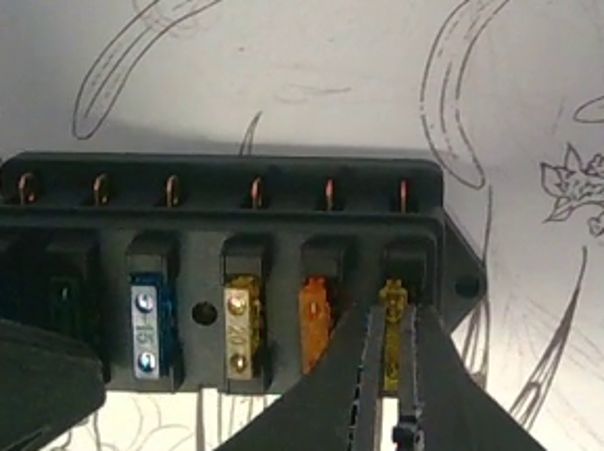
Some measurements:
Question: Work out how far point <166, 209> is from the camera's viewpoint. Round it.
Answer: That's 0.17 m.

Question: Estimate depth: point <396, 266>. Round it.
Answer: About 0.16 m.

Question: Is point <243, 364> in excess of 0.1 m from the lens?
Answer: Yes

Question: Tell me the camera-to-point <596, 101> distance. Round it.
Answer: It's about 0.17 m away.

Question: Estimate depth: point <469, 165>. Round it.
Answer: Point <469, 165> sits about 0.18 m away.

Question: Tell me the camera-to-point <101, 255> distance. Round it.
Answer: Its depth is about 0.17 m.

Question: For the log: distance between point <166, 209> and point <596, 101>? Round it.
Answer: approx 0.09 m

